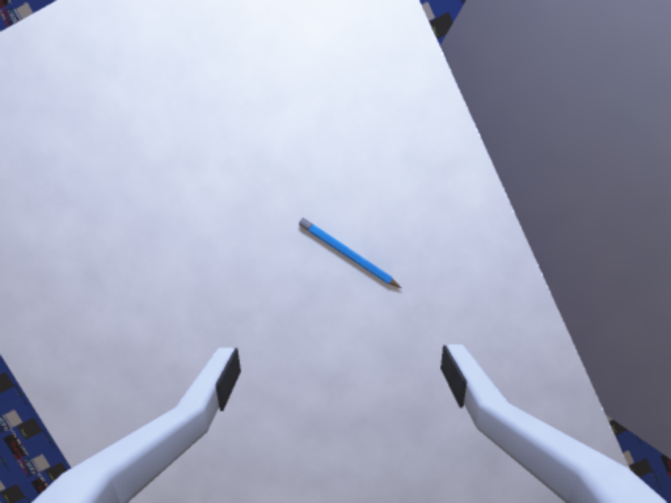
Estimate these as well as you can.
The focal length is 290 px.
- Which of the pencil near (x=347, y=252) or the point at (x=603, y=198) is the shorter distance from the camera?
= pencil near (x=347, y=252)
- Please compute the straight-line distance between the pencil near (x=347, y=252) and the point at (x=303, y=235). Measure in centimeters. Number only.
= 5.0
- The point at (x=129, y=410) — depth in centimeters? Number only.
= 31.9
